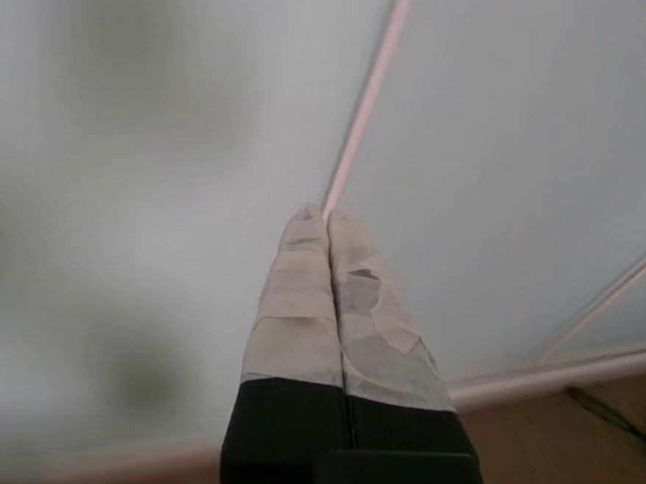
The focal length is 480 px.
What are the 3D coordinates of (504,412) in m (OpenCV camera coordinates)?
(0.444, 0.424, 1.213)

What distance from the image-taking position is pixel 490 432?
1.164 metres

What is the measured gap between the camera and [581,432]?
4.058ft

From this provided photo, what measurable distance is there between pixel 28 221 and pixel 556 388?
1285 millimetres

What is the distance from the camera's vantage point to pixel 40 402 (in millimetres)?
577

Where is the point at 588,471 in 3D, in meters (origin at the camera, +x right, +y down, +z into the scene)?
(0.618, 0.540, 1.163)

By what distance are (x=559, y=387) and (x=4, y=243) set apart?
4.255ft

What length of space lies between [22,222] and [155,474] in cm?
64.5

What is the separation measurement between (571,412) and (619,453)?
129 mm

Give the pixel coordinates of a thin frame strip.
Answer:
(366, 99)

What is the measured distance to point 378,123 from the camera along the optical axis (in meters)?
0.428

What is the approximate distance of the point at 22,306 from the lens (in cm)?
44.1

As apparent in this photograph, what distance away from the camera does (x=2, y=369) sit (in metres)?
0.504

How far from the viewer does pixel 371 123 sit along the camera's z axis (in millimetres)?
425

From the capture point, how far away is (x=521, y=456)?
1.146 metres
